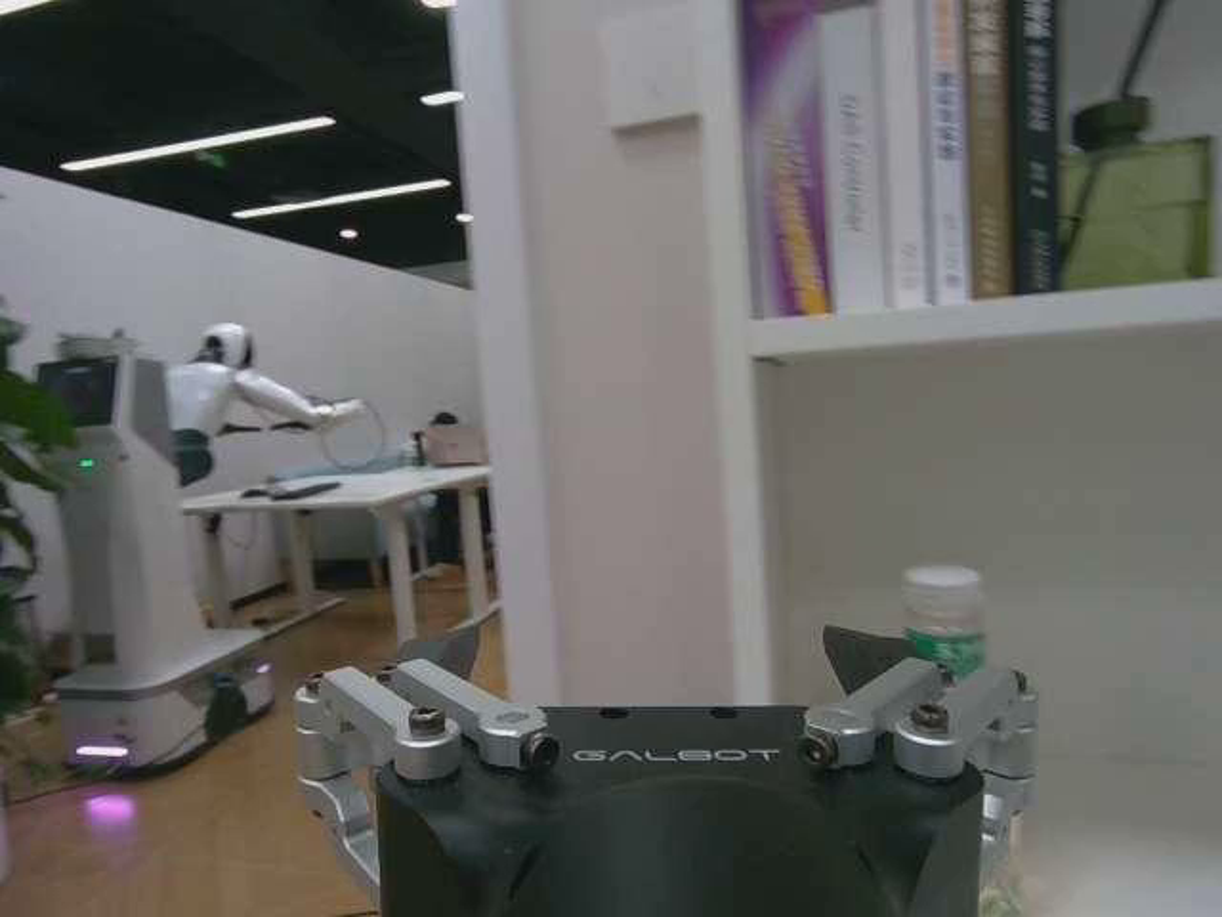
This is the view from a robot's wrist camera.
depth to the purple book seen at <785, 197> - 17.0 inches.
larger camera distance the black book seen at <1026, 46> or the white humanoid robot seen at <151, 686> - The white humanoid robot.
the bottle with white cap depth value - 15.7 inches.
